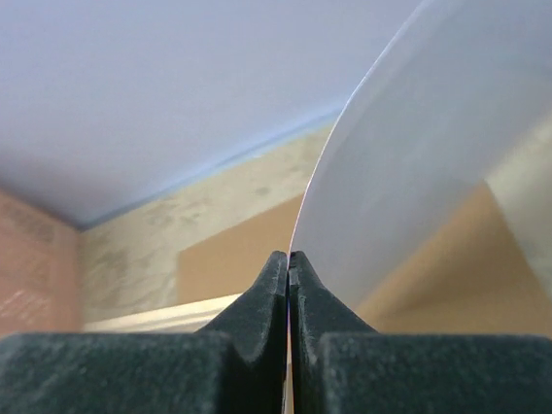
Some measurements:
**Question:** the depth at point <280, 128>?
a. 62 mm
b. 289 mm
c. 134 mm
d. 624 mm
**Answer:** d. 624 mm

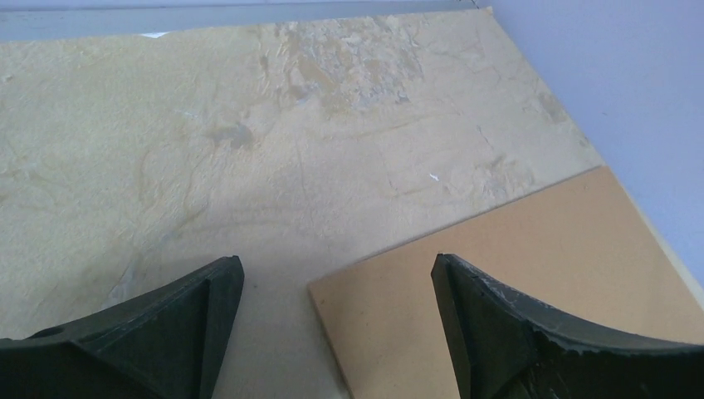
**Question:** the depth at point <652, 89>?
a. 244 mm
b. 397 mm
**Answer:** b. 397 mm

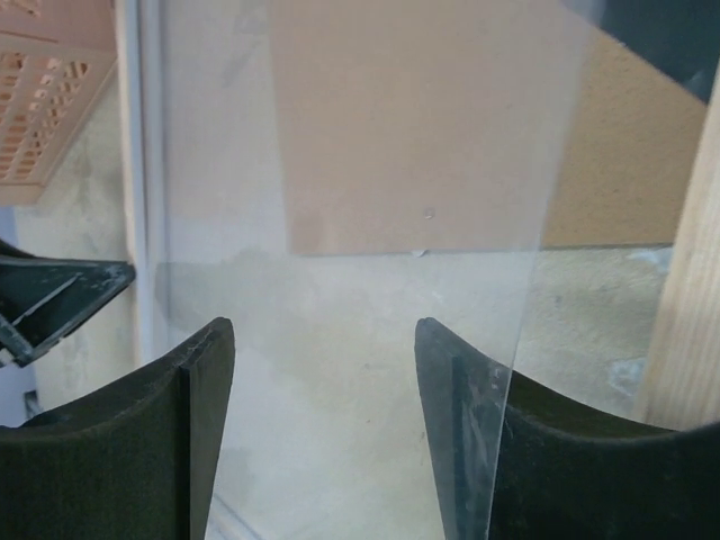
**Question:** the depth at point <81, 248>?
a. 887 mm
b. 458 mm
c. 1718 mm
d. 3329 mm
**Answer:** b. 458 mm

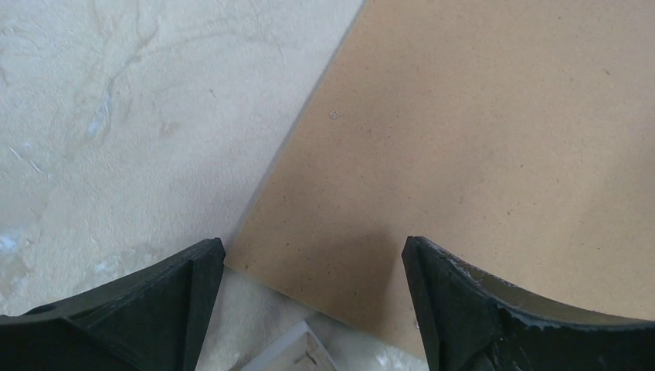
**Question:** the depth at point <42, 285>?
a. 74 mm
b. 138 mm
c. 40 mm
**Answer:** b. 138 mm

